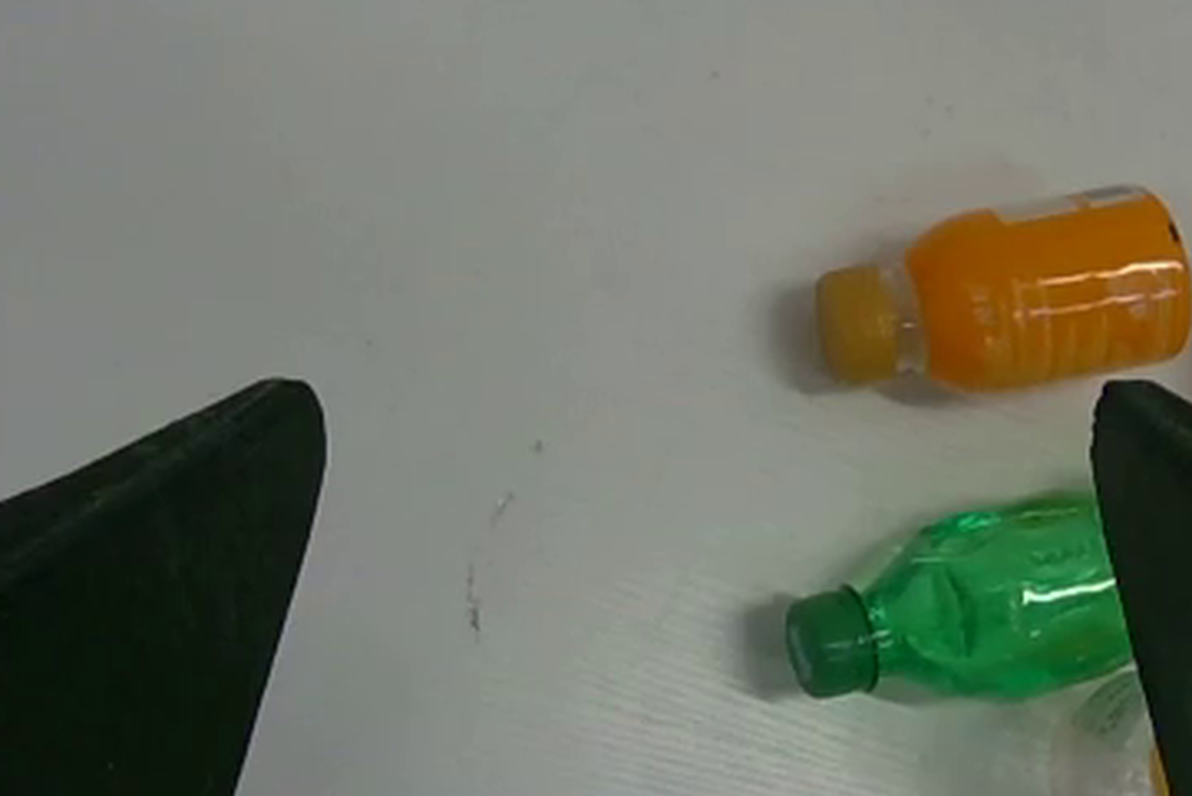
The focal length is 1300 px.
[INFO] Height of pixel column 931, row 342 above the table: 43 mm
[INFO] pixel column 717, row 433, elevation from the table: 0 mm
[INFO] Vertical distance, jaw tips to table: 264 mm
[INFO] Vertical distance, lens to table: 405 mm
